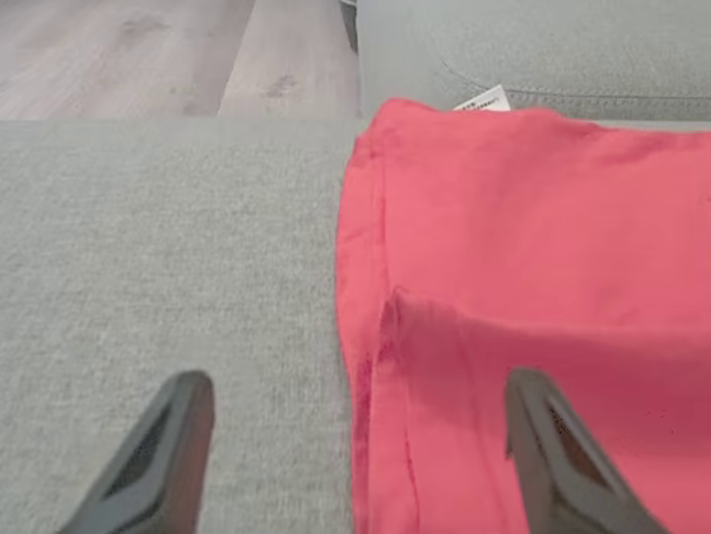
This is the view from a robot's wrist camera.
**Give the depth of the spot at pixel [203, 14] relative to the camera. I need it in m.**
2.018 m

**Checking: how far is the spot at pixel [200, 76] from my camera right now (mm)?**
1593 mm

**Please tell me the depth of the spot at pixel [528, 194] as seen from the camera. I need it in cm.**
28.2 cm

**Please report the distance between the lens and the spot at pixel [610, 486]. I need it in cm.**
8.3 cm

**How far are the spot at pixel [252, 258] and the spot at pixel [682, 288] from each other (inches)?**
5.4 in

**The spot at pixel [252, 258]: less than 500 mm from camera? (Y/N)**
Y

